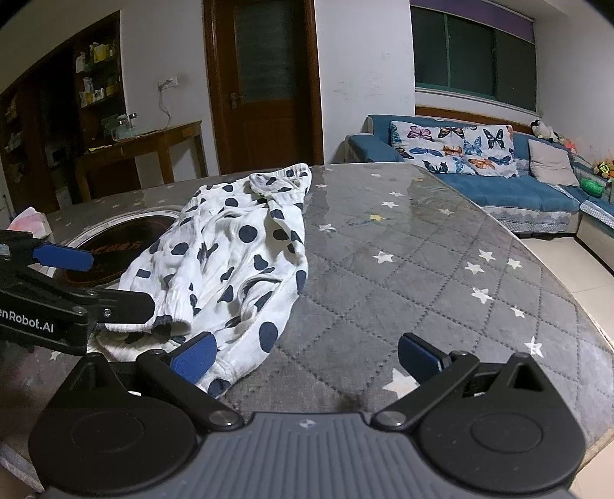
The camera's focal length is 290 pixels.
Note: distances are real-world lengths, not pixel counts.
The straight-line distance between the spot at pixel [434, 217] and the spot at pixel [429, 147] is 5.9 feet.
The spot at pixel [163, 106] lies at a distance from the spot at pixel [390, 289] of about 8.1 feet.
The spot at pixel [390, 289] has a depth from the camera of 0.8 feet.
